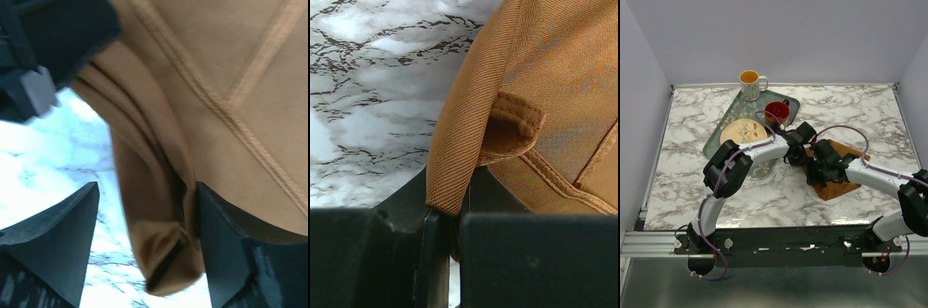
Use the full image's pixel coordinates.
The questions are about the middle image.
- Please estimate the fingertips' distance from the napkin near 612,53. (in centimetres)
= 8.0
